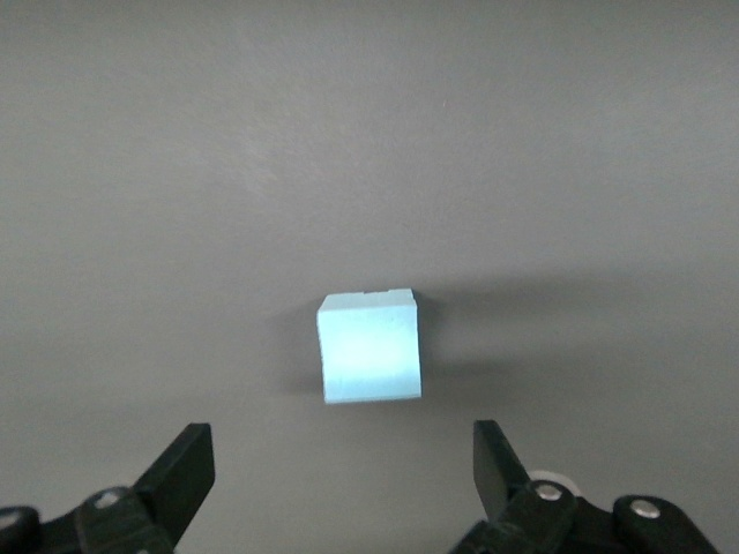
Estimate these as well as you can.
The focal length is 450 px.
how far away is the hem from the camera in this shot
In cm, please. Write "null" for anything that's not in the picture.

null

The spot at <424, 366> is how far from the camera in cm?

Estimated at 33.2 centimetres.

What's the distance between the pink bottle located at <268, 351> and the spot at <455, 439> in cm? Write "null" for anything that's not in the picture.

null

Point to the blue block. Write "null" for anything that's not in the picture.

<367, 347>

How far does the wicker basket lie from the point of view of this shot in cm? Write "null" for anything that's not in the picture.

null

